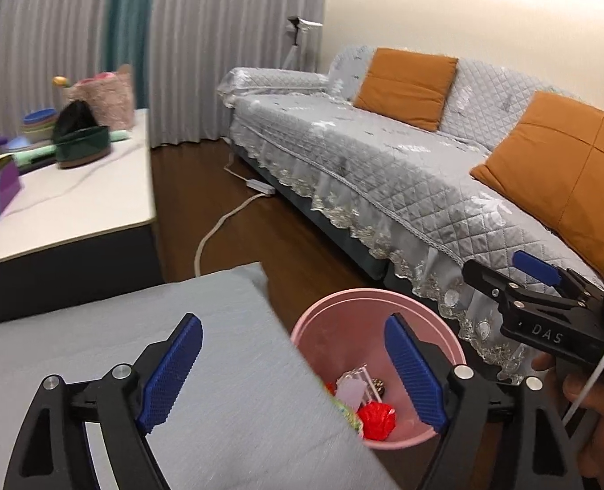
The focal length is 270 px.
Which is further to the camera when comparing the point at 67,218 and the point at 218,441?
the point at 67,218

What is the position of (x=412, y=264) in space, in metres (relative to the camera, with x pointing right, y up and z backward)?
(0.268, -0.047, -0.627)

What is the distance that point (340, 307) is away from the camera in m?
0.41

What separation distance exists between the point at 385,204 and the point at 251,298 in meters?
0.45

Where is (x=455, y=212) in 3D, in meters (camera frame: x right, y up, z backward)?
(0.312, 0.065, -0.493)

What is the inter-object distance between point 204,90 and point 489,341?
7.254 feet

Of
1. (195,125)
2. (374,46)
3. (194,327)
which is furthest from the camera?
(195,125)

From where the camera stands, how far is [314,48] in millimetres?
1900

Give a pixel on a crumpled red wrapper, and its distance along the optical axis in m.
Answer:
[377,421], 0.398 m

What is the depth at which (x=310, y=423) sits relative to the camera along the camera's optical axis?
21.5cm

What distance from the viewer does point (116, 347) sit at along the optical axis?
0.788 ft

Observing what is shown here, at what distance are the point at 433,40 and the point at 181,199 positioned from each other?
1.55 metres

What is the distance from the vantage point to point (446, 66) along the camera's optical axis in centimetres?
93.1

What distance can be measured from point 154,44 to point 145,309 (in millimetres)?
2017

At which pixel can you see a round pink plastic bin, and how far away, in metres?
(330,323), 0.417 metres

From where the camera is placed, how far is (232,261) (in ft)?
2.85

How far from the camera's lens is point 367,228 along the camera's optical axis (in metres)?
0.73

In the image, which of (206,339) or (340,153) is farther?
(340,153)

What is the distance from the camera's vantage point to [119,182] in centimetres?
35.3
